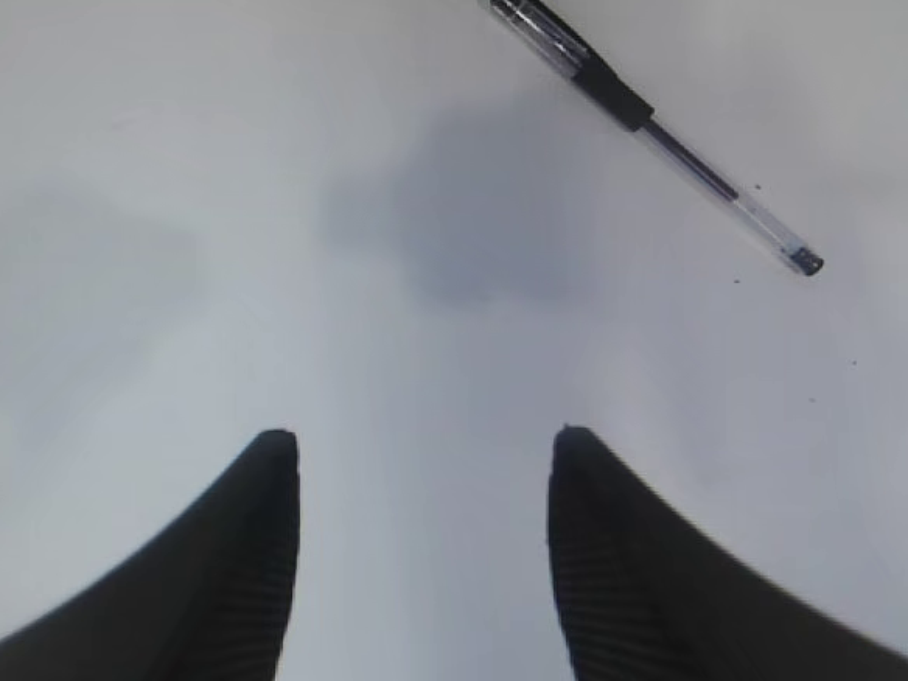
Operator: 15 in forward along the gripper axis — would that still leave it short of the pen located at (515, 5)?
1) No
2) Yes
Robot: 1
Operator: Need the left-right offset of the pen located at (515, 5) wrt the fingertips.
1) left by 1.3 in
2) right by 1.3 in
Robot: 2
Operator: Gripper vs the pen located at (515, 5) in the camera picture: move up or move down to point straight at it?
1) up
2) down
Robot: 1
